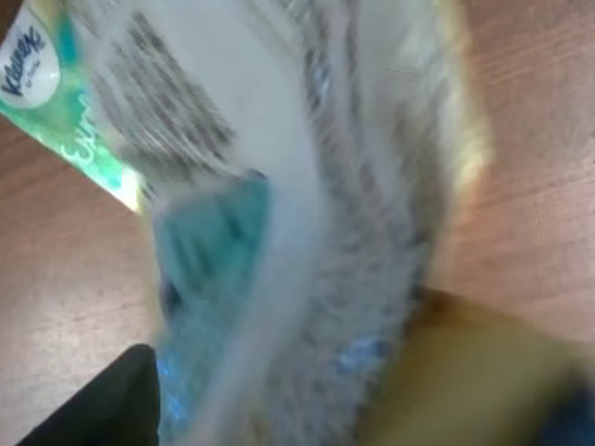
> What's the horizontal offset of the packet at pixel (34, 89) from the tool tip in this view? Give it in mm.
Left by 92 millimetres.
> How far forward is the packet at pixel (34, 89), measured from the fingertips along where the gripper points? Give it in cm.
12.8 centimetres.
